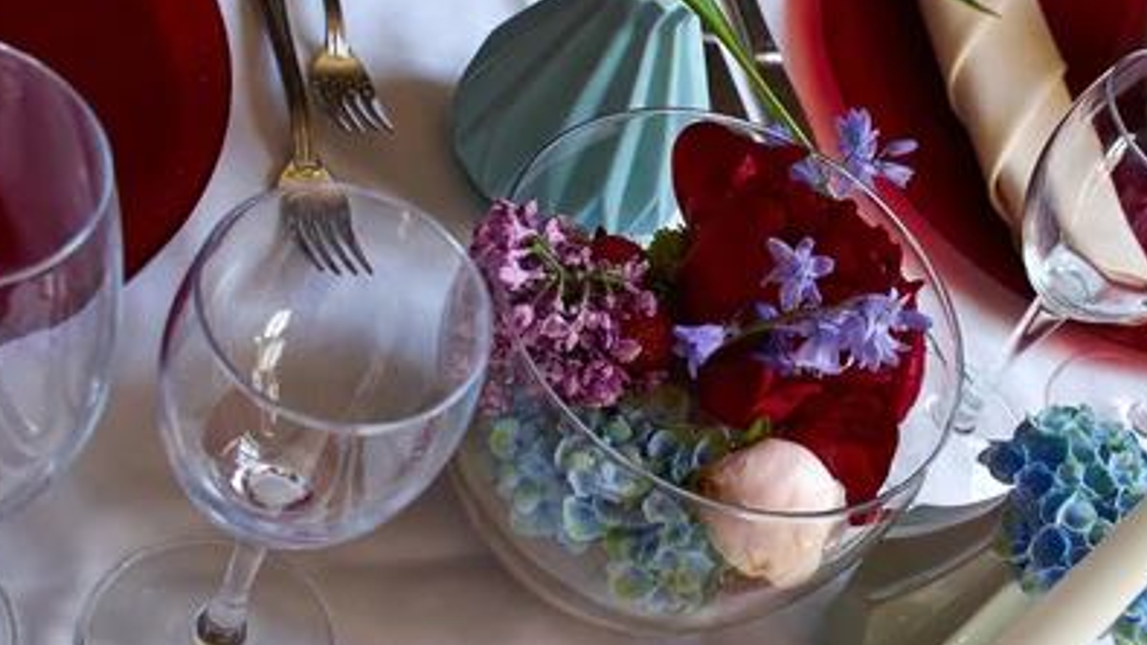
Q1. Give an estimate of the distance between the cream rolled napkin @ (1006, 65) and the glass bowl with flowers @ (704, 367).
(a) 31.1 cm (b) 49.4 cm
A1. a

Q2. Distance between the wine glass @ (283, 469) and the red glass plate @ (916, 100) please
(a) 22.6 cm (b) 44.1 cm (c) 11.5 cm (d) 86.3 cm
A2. b

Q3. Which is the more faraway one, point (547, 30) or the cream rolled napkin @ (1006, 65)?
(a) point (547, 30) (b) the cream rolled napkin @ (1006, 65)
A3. b

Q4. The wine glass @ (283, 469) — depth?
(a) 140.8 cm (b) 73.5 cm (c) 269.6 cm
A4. b

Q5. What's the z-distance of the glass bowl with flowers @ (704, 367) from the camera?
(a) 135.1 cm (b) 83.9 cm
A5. b

